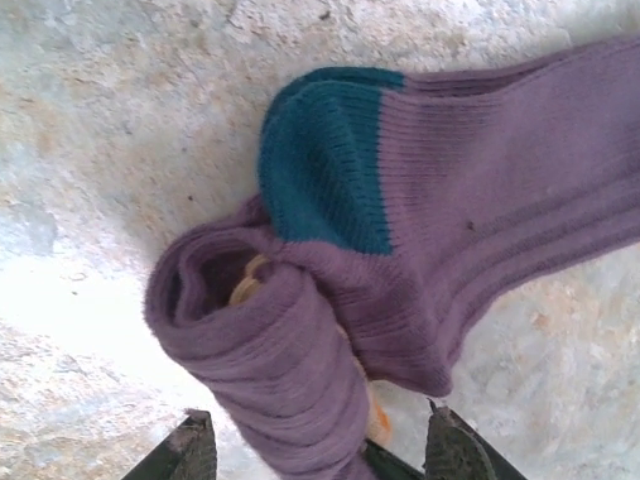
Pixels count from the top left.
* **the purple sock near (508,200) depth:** 16.5 centimetres.
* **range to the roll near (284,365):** 11.5 centimetres.
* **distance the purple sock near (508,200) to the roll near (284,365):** 9.7 centimetres.
